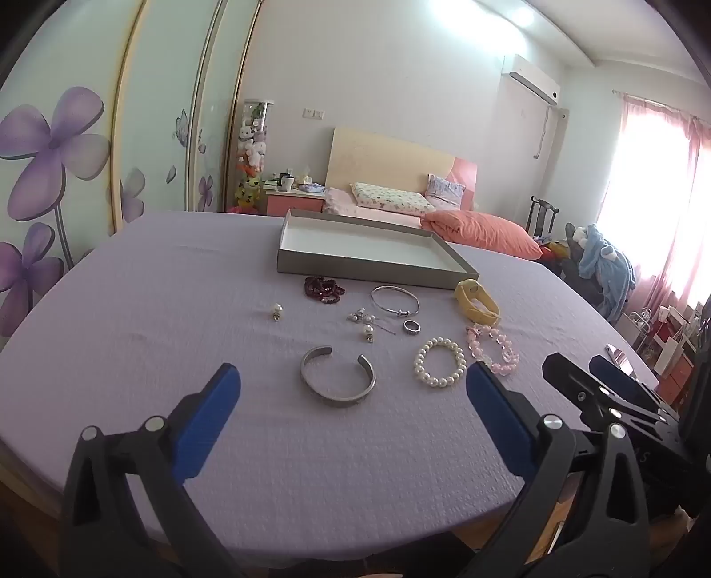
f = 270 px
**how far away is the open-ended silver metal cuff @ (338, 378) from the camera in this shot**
approx. 235 mm

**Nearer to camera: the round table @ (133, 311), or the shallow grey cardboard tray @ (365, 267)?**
the round table

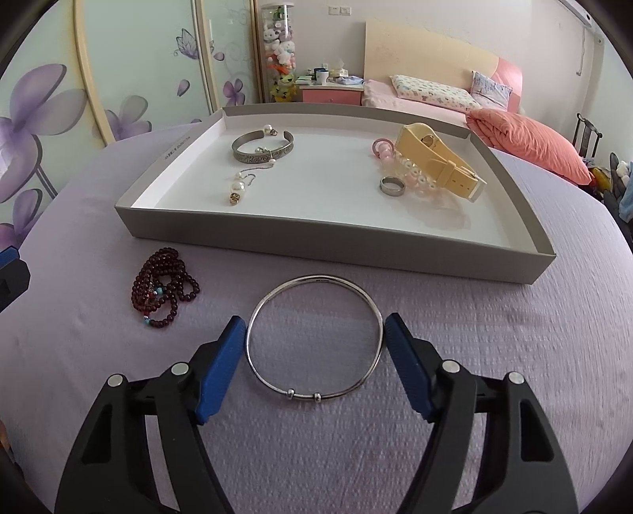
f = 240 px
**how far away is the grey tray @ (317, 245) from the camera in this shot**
approx. 134 mm

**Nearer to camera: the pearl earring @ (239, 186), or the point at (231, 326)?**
the point at (231, 326)

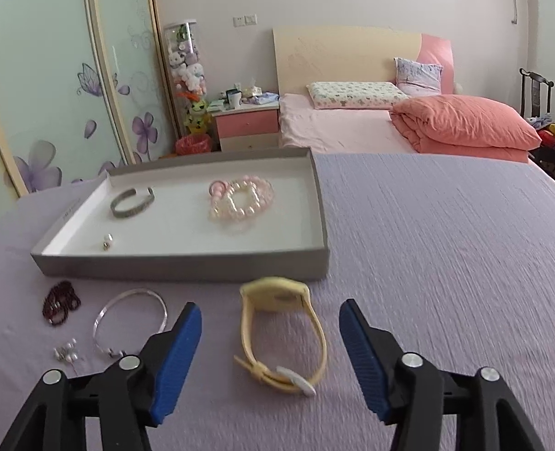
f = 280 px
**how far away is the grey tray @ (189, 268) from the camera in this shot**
approx. 220 mm

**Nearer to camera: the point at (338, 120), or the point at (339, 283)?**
the point at (339, 283)

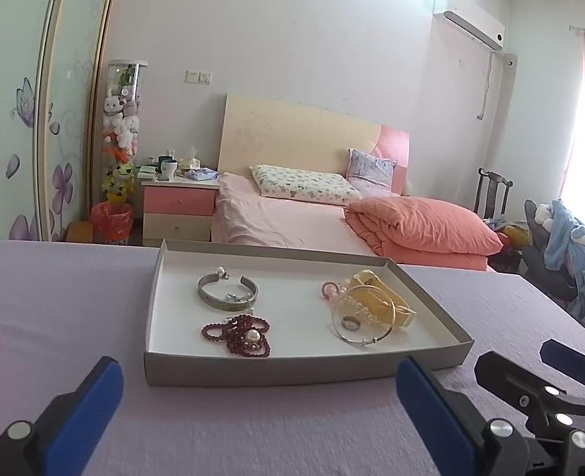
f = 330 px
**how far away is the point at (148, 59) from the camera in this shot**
approx. 1798 mm

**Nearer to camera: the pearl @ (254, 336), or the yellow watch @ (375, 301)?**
the pearl

